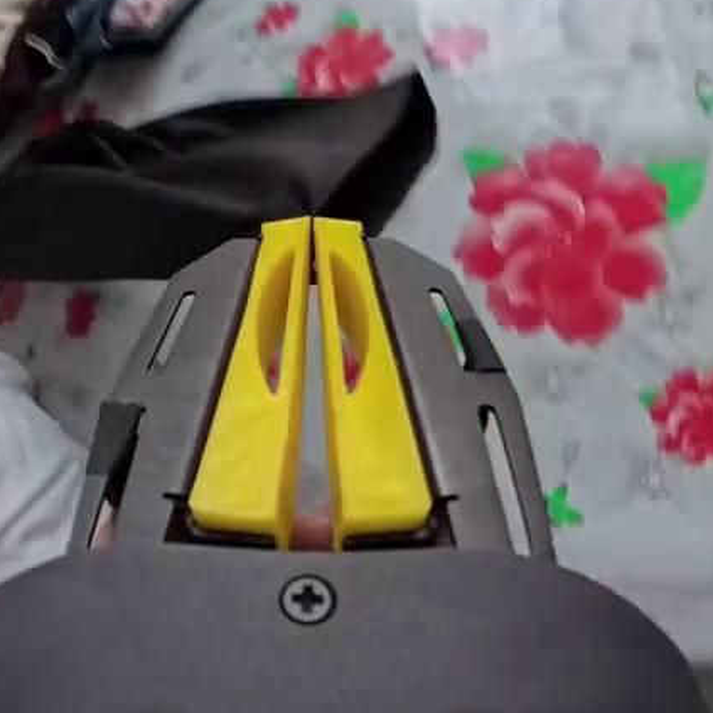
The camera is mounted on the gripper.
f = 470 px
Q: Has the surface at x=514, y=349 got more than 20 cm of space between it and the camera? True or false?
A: true
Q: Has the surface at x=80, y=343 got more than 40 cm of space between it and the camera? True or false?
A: true
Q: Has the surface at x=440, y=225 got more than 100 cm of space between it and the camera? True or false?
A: false
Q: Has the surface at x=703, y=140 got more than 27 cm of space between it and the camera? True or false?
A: true
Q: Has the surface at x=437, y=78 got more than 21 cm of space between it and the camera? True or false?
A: true
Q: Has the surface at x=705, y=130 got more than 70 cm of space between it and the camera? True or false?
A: false
